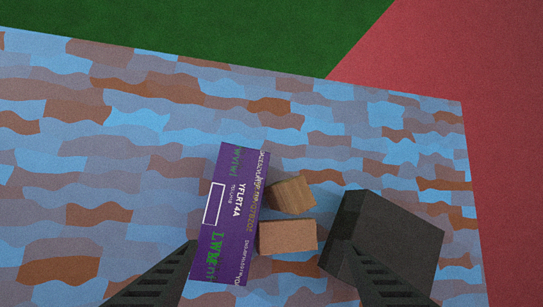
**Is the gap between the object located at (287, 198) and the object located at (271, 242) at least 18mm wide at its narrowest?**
No

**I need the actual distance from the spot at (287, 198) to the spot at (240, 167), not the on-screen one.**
Approx. 49mm

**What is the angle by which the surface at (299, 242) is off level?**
Approx. 0 degrees

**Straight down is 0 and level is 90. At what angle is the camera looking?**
Approx. 17 degrees

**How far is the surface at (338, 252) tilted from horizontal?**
Approx. 90 degrees

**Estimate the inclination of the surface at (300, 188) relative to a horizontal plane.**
Approx. 0 degrees

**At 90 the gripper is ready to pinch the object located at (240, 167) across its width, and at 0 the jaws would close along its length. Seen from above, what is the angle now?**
Approx. 80 degrees

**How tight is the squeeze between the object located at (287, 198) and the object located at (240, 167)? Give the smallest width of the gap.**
Approx. 6mm

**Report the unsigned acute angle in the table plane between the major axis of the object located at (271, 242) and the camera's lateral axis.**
Approx. 2 degrees

